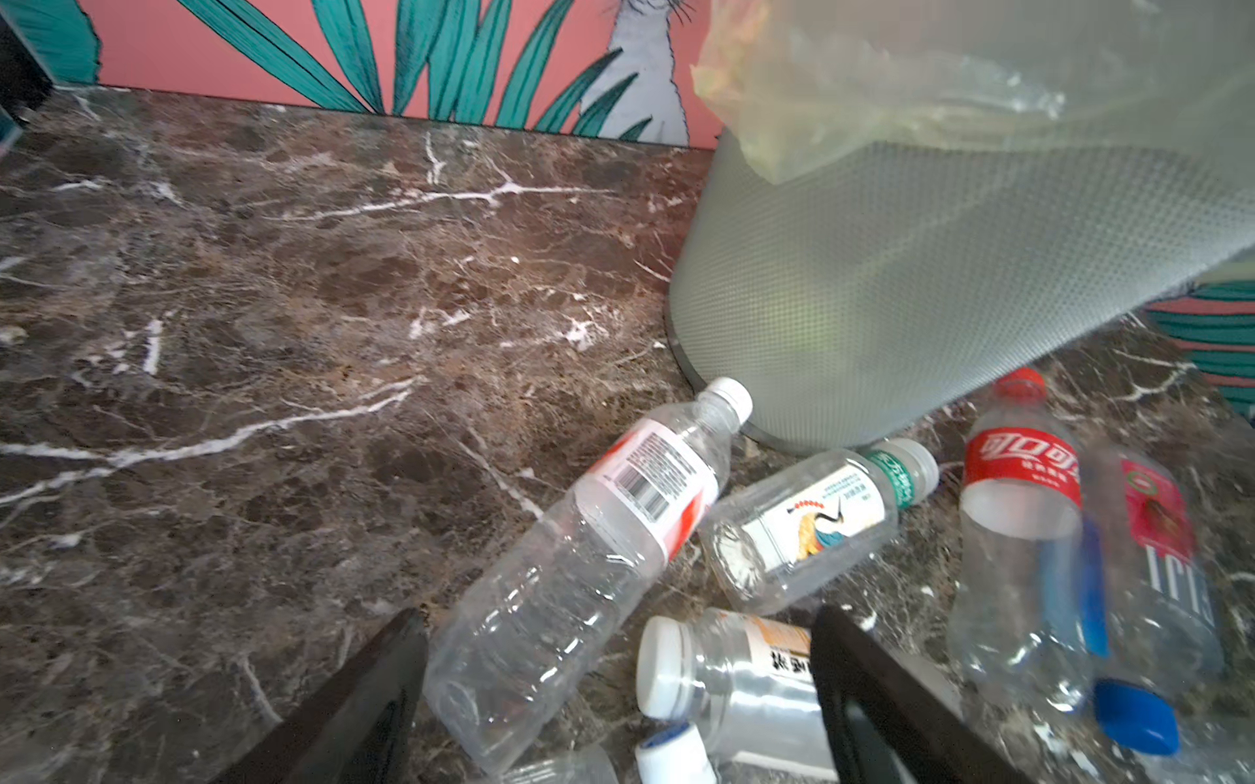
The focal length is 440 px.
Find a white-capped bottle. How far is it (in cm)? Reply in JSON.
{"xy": [529, 627], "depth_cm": 18.6}
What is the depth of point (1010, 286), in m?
0.18
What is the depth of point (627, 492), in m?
0.22
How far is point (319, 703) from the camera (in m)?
0.07
